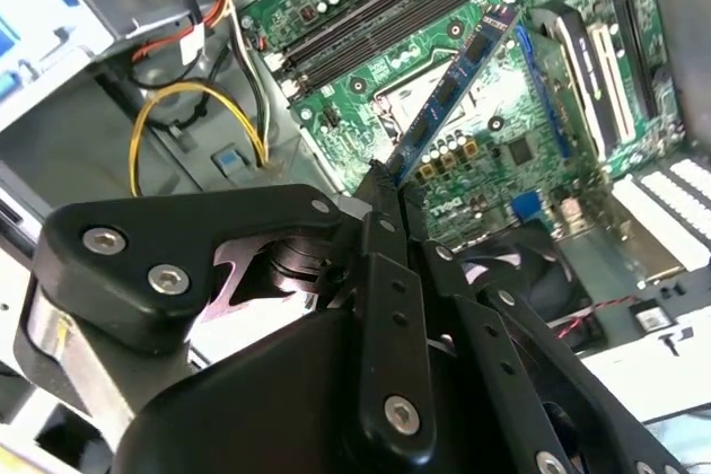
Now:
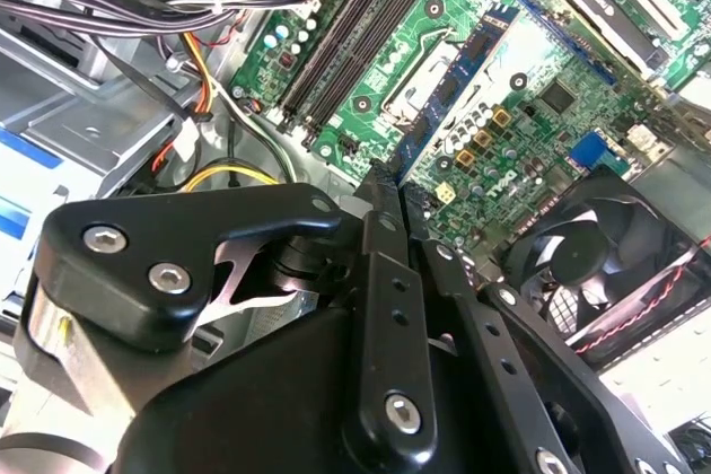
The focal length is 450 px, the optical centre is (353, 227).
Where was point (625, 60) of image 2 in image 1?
[592, 140]
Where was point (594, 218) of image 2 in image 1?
[515, 261]
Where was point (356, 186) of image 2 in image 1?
[318, 159]
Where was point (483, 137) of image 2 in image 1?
[449, 159]
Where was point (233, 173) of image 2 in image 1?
[205, 98]
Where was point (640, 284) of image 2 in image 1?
hidden
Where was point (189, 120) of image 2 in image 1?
[200, 26]
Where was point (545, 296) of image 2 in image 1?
hidden
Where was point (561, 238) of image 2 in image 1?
[484, 269]
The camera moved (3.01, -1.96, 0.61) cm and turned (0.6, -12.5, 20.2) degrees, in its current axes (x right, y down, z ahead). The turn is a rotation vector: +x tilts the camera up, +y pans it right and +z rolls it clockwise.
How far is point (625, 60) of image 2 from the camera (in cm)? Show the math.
Same point in image 1: (592, 140)
Lens distortion: small
With the camera's turn undone = (592, 140) rotated by (-0.6, 12.5, -20.2) degrees = (679, 25)
Disparity in x = 679 - 625 = 54 px
Pixels from centre = 679 - 353 = 326 px
Depth = (focal length · move right - pixels from centre · move ahead) / disparity = (450 · 3.01 - 326 · 0.61) / 54 = (1354.5 - 198.86) / 54 = 1155.64 / 54 = 21.4 cm
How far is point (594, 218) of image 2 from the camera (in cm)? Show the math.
Same point in image 1: (515, 261)
Lens distortion: small
With the camera's turn undone = (515, 261) rotated by (-0.6, 12.5, -20.2) degrees = (638, 187)
Disparity in x = 638 - 594 = 44 px
Pixels from centre = 638 - 353 = 285 px
Depth = (focal length · move right - pixels from centre · move ahead) / disparity = (450 · 3.01 - 285 · 0.61) / 44 = (1354.5 - 173.85) / 44 = 1180.65 / 44 = 26.8 cm
